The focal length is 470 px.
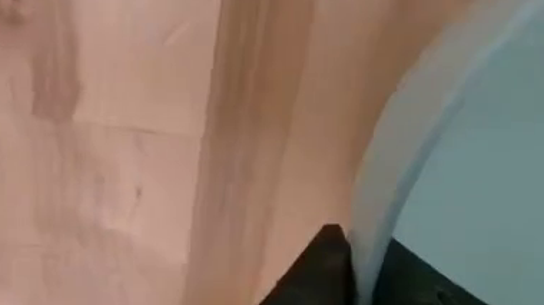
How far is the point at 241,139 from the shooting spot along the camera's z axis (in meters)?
0.138

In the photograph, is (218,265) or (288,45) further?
(218,265)

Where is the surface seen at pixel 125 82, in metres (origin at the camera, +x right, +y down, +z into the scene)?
(-0.039, -0.019, 0.129)

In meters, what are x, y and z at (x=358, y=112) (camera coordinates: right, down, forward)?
(0.026, -0.012, 0.139)

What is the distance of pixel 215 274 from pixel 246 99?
59 millimetres

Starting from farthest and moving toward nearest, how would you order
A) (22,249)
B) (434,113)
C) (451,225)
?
(22,249) → (451,225) → (434,113)

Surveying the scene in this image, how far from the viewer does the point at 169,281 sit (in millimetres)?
151

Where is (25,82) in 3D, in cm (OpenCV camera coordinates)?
(-6.4, -1.8, 12.6)

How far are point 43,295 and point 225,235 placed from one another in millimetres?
59

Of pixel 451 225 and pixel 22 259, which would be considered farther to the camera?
pixel 22 259

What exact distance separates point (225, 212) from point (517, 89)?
89mm

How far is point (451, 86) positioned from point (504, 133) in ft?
0.157

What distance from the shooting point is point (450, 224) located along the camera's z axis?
11.9cm

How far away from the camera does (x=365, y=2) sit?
0.422ft

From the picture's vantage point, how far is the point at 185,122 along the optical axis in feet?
0.441

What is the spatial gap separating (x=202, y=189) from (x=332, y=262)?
68 mm

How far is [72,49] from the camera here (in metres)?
0.125

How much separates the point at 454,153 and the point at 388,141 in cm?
2.8

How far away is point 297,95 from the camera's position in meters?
0.135

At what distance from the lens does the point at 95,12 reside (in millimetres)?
122

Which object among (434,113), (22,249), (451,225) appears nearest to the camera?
(434,113)

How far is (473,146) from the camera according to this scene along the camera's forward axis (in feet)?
0.364

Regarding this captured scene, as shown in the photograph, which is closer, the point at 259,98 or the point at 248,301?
the point at 259,98
